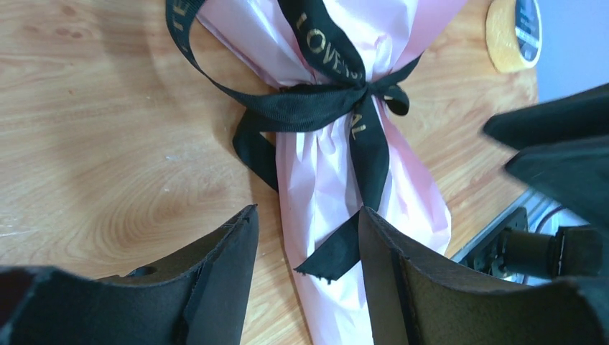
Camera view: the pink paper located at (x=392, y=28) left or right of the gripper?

I'd say right.

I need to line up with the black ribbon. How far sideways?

About 4 millimetres left, I think.

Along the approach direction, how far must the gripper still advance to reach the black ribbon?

52 millimetres along the approach axis.

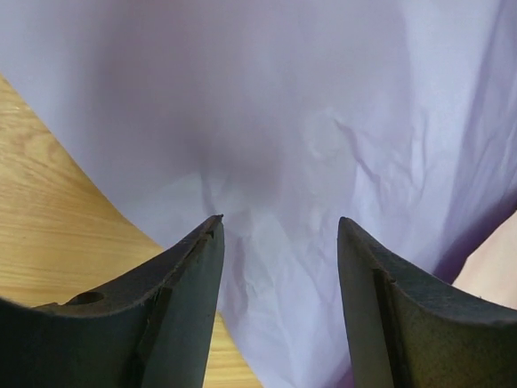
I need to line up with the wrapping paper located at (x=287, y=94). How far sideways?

About 4 millimetres right, I think.

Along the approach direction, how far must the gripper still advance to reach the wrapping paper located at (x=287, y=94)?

65 millimetres along the approach axis.

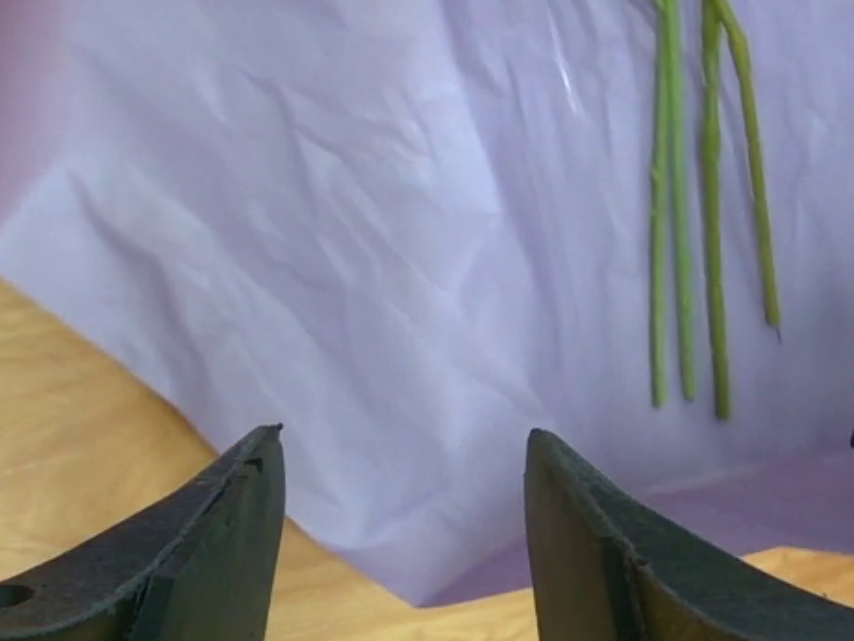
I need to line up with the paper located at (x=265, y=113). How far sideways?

About 52 millimetres left, I think.

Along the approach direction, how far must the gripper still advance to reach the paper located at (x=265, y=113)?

169 millimetres along the approach axis.

